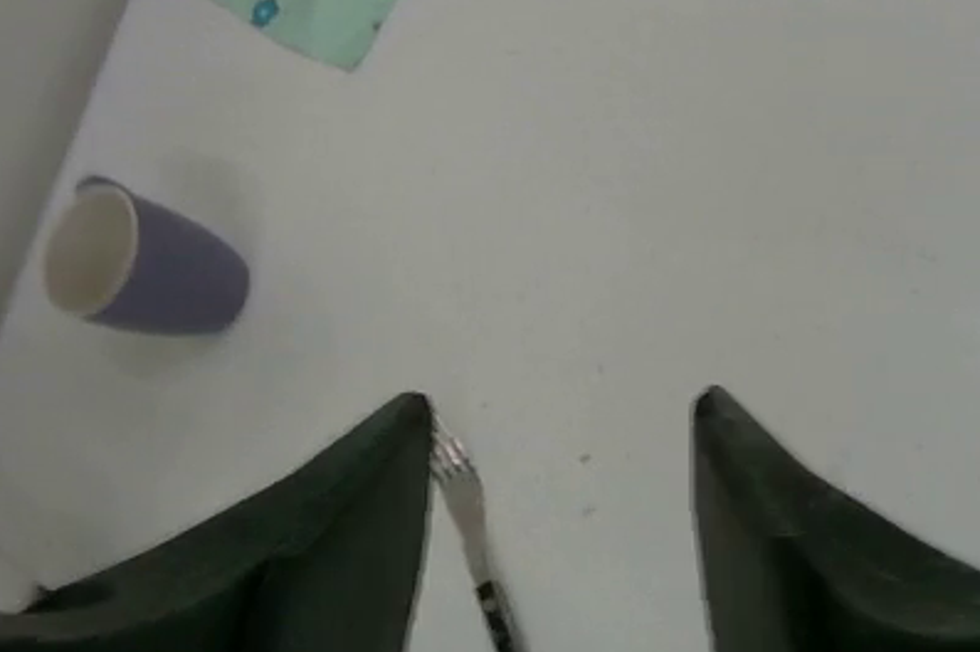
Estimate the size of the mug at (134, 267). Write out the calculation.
Real span ≈ 11.7 cm
Endpoints: (54, 228), (233, 317)
Apparent span = √((233 − 54)² + (317 − 228)²) = 200 px
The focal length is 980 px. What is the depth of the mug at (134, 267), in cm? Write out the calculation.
Depth = focal length × real span ÷ apparent span = 980 × 11.7 ÷ 200 = 57.3 cm
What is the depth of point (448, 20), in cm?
62.1
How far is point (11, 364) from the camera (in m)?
0.739
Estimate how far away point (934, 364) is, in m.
0.435
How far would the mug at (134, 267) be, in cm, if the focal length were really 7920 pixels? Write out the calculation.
Depth = focal length × real span ÷ apparent span = 7920 × 11.7 ÷ 200 = 463.3 cm
